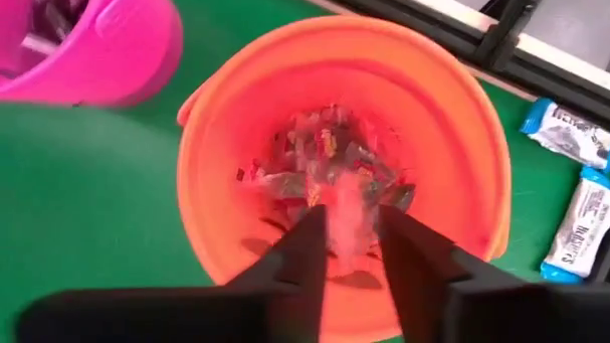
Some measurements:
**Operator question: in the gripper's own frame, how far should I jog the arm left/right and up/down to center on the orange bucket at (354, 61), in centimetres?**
0.4 cm right / 4.5 cm up

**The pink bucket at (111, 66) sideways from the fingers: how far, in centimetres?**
13.2 cm left

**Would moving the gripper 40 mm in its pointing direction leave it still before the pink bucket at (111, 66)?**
yes

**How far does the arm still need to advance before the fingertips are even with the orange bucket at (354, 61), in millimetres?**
88 mm

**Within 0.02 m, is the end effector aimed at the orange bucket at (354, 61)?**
no

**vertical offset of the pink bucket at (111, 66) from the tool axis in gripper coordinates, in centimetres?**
4.2 cm up

